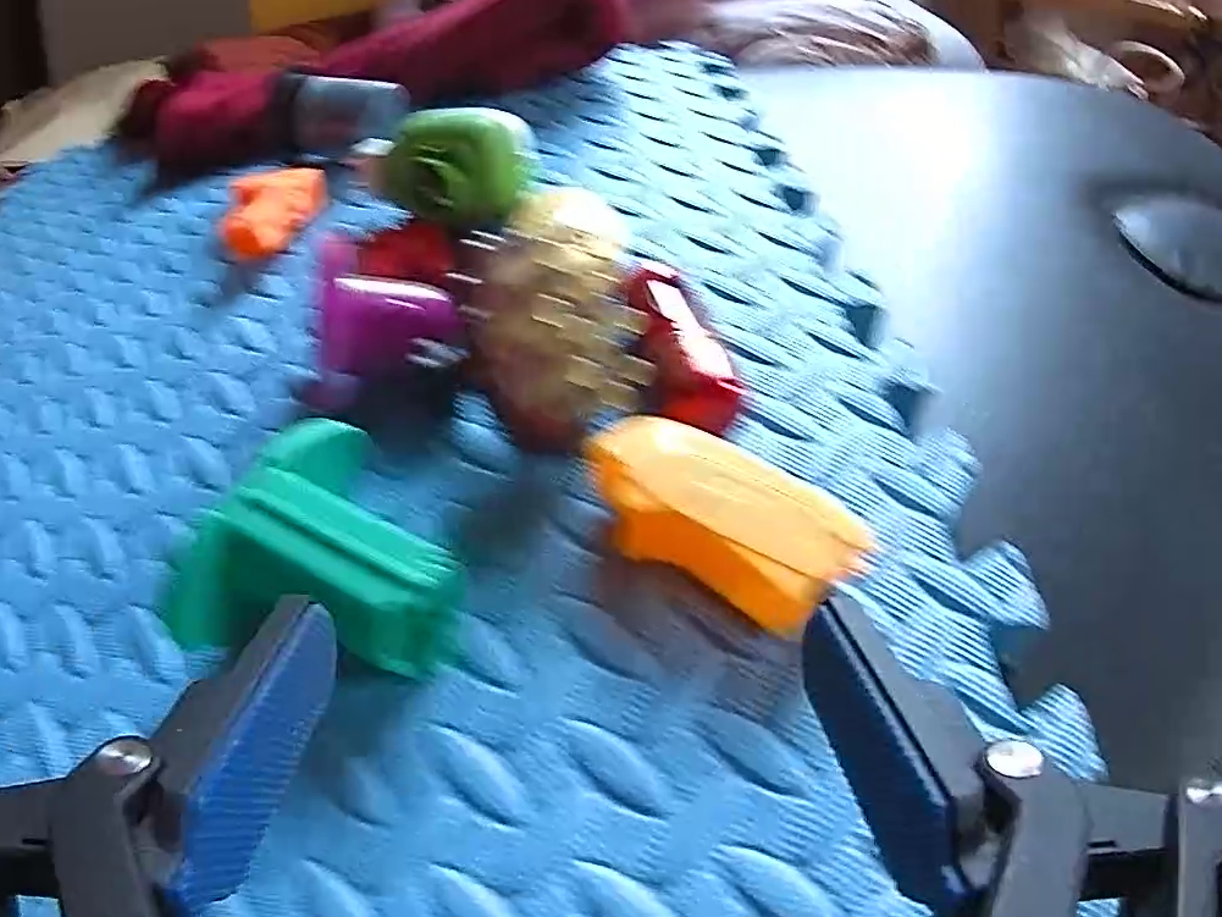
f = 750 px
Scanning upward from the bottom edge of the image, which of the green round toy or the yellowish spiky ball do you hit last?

the green round toy

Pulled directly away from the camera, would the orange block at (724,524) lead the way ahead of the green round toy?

no

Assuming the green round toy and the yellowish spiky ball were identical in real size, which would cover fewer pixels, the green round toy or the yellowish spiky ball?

the green round toy

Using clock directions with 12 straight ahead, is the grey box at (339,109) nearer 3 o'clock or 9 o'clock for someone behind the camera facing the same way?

9 o'clock

